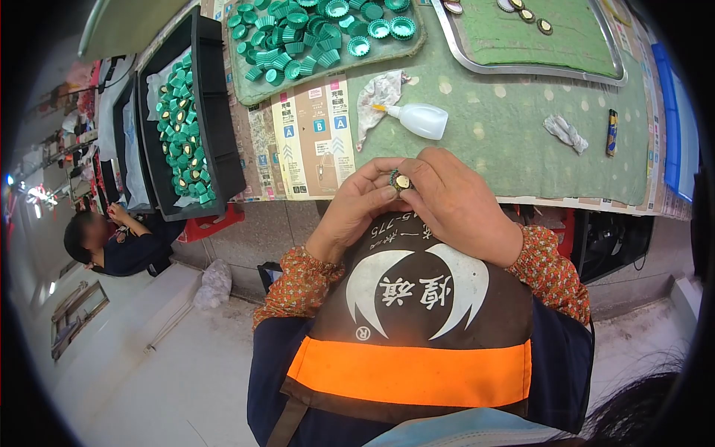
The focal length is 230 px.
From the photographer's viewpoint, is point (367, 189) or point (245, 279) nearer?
point (367, 189)

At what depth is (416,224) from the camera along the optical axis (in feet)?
0.935

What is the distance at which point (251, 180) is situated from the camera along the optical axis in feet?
1.394

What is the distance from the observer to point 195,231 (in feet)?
3.641

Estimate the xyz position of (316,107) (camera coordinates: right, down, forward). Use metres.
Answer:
(-0.068, -0.183, 0.323)

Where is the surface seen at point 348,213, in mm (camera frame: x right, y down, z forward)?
(-14, -13, 286)

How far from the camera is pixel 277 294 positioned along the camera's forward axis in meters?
0.357

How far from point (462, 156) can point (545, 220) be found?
1.039m

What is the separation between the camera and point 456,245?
227mm

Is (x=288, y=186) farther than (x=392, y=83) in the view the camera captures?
Yes

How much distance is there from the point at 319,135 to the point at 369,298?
0.839 feet

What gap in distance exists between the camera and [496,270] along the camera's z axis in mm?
213

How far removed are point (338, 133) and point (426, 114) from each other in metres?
0.138

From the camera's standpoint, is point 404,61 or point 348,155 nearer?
point 404,61

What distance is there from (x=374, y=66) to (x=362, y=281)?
294 millimetres

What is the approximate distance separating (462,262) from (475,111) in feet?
0.681

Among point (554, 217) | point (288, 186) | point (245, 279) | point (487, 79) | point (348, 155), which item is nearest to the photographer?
point (487, 79)

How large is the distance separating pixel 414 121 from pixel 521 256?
8.27 inches

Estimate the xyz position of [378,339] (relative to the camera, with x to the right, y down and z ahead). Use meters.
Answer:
(0.018, 0.114, 0.206)

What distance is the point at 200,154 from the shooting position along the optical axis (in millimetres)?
367

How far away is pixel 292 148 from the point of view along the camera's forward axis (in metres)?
0.365

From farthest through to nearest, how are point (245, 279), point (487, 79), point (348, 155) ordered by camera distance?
point (245, 279)
point (348, 155)
point (487, 79)

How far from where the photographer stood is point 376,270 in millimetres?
265
